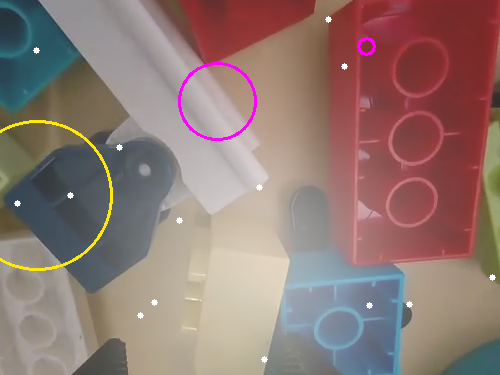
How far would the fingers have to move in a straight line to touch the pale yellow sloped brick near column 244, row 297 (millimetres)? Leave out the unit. 19
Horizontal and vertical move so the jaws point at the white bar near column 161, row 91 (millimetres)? left by 8 and up by 62
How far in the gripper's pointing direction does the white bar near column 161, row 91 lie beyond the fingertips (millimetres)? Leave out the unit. 13
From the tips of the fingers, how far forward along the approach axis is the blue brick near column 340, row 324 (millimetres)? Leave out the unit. 17
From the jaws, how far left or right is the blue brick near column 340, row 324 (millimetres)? right by 42
